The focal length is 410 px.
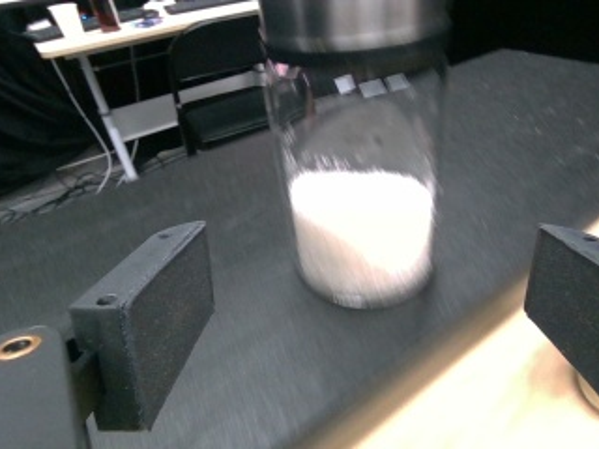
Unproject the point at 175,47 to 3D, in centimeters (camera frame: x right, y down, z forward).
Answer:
(-34.7, -49.8, 117.3)

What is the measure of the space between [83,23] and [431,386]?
164.3 cm

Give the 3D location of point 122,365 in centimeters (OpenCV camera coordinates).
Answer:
(-2.8, 2.3, 6.8)

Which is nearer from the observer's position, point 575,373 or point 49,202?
point 575,373

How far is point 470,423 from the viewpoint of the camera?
28.7 cm

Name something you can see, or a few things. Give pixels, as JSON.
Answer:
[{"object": "slightly blurred white-powder jar", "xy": [362, 234]}]

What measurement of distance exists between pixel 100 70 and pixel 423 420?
73.24 inches

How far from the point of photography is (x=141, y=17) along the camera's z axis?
5.089ft

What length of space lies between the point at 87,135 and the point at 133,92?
330 mm

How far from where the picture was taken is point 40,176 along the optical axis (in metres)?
1.942

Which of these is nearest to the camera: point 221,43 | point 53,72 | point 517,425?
point 517,425

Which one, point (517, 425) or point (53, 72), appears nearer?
point (517, 425)

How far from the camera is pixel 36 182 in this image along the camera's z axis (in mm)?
1999

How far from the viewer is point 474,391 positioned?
306 millimetres

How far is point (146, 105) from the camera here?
1790 mm

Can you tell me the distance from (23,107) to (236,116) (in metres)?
0.958

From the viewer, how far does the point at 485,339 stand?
13.49 inches

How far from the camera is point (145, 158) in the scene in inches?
82.45
